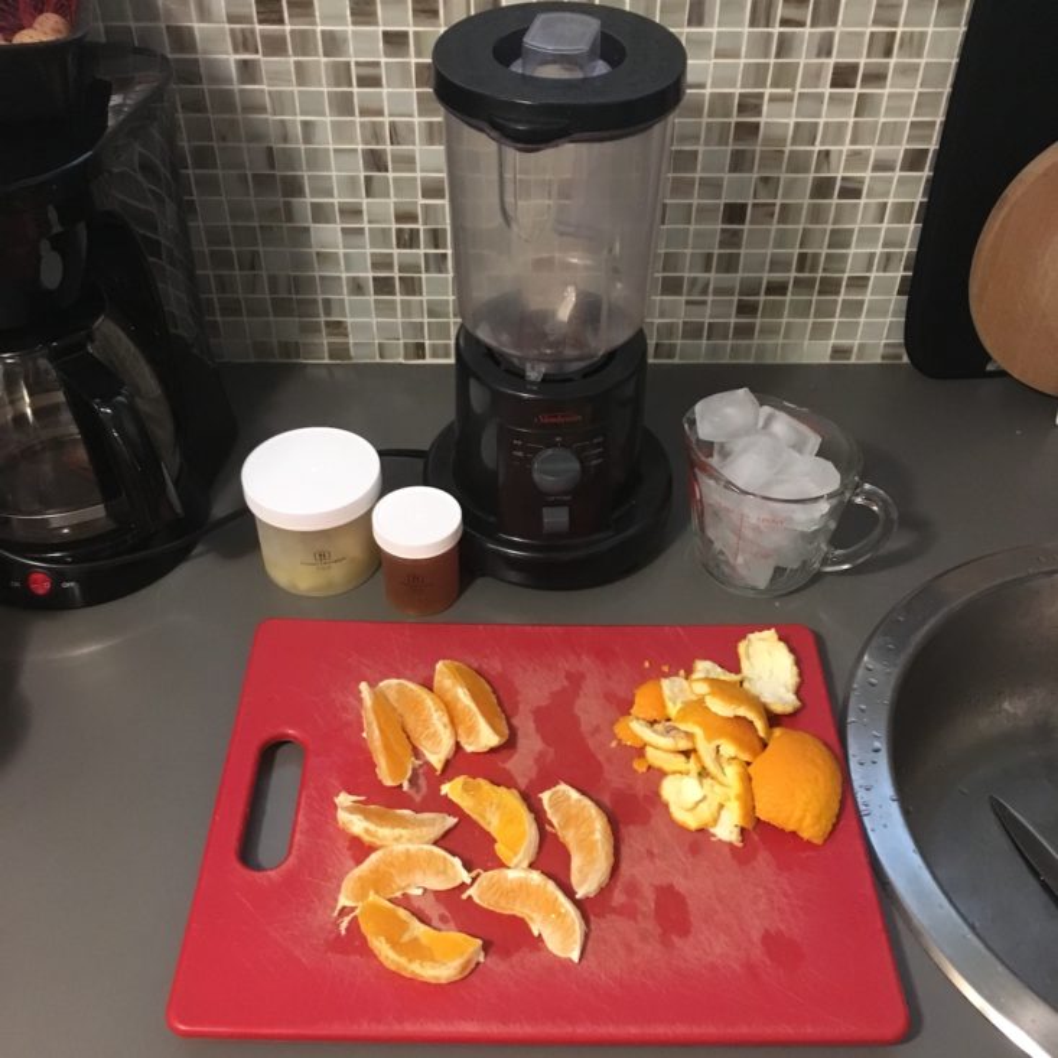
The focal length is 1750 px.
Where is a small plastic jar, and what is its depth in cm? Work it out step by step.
Pixel: (315, 508)
Opposite edges: (306, 427), (324, 593)
Size in the image = √((324 − 306)² + (593 − 427)²) = 167 px
Actual size ≈ 10.4 cm
Distance from the camera = focal length × actual size / size in the image = 1750 × 10.4 / 167 = 109.0 cm
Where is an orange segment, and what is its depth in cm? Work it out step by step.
Pixel: (401, 873)
Opposite edges: (342, 885), (461, 862)
Size in the image = √((461 − 342)² + (885 − 862)²) = 121 px
Actual size ≈ 6.6 cm
Distance from the camera = focal length × actual size / size in the image = 1750 × 6.6 / 121 = 95.5 cm
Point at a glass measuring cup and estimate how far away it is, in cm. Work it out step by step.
Pixel: (780, 523)
Opposite edges: (692, 520), (895, 508)
Size in the image = √((895 − 692)² + (520 − 508)²) = 203 px
Actual size ≈ 12.9 cm
Distance from the camera = focal length × actual size / size in the image = 1750 × 12.9 / 203 = 111.2 cm
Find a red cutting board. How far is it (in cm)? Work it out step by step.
Pixel: (641, 927)
Opposite edges: (214, 817), (878, 915)
Size in the image = √((878 − 214)² + (915 − 817)²) = 671 px
Actual size ≈ 36.6 cm
Distance from the camera = focal length × actual size / size in the image = 1750 × 36.6 / 671 = 95.5 cm
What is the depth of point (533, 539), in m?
1.100
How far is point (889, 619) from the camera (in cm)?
110.4
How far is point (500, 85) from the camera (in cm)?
94.8
